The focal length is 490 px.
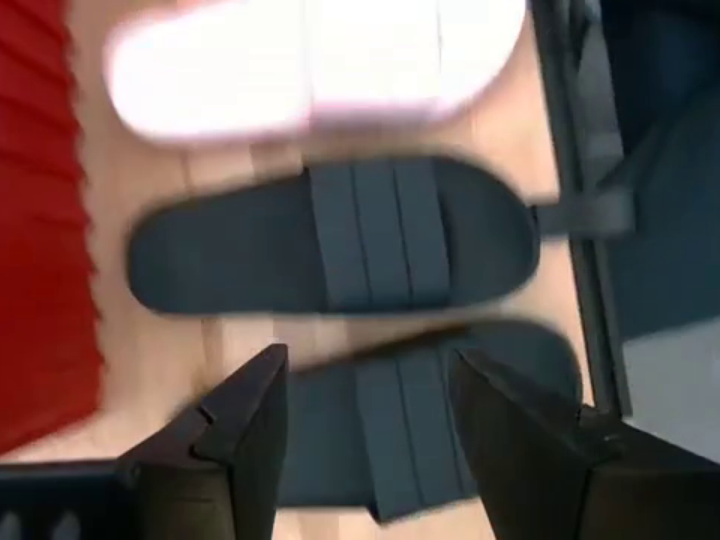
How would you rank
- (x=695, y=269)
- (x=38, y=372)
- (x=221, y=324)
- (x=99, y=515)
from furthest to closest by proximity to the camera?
(x=695, y=269) → (x=221, y=324) → (x=38, y=372) → (x=99, y=515)

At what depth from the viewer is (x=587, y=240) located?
0.295m

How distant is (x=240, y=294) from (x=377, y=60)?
0.495 ft

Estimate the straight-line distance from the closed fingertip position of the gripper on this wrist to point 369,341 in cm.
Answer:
19.1

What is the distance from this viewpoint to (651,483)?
5.1cm

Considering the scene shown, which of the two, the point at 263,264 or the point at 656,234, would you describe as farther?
the point at 656,234

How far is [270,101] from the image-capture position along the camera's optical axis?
0.920 feet

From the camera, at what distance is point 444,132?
30.3cm

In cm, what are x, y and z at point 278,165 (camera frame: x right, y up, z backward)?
(-5.2, 6.6, -30.6)

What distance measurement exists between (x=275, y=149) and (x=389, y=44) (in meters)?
0.095

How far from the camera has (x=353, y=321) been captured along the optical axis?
0.984 ft

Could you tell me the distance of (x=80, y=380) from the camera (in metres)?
0.284

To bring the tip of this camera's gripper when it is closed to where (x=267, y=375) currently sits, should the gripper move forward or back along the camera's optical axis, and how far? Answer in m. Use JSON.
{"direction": "back", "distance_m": 0.024}

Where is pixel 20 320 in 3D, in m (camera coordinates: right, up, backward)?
(-0.178, -0.026, -0.241)

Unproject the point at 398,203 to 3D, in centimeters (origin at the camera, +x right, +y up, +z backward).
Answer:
(1.9, 3.4, -25.3)

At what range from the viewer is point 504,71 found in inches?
11.93

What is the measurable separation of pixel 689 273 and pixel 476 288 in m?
0.368

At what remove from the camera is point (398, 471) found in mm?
264

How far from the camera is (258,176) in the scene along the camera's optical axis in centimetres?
30.7

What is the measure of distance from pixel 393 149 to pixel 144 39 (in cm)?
16.5

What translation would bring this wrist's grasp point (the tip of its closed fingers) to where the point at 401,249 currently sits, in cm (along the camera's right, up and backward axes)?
(1.8, 3.1, -14.1)

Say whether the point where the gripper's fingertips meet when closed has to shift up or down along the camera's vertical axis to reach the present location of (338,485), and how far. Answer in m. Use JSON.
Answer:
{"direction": "down", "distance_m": 0.108}

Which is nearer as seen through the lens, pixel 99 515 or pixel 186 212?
pixel 99 515

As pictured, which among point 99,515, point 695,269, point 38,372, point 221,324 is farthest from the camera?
point 695,269

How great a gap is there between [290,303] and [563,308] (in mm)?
162

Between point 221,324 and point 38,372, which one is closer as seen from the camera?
point 38,372
